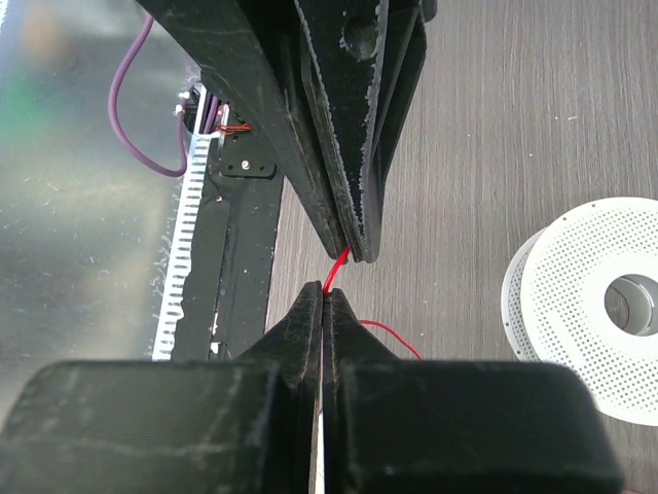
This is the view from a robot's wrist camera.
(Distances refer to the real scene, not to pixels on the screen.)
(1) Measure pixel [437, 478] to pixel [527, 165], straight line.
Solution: 49.2 cm
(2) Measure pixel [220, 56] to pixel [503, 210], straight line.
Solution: 42.0 cm
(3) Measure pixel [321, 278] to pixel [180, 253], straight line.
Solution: 17.4 cm
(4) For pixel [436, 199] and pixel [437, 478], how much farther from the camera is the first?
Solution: 43.2 cm
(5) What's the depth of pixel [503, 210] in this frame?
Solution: 44.9 cm
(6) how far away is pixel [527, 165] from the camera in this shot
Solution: 45.6 cm
